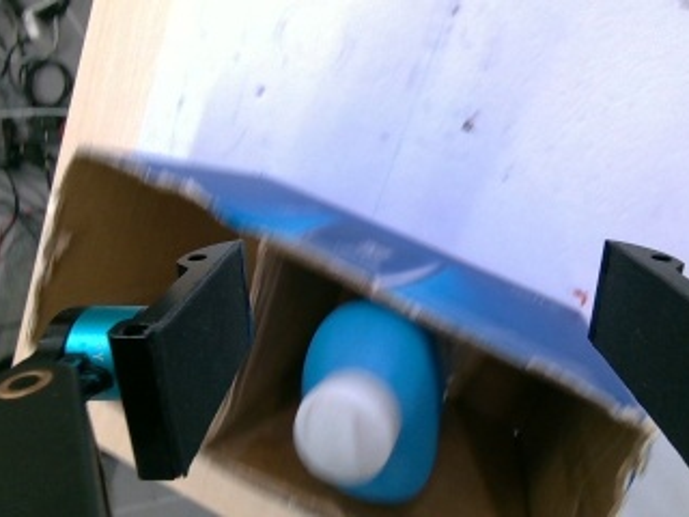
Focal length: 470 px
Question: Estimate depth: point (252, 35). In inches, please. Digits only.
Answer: 13.5

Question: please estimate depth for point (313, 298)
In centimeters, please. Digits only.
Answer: 25.8

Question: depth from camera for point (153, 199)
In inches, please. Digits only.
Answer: 10.0

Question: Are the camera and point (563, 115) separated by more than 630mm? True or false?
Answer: False

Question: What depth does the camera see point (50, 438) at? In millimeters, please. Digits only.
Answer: 57

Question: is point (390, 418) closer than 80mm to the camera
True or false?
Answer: False

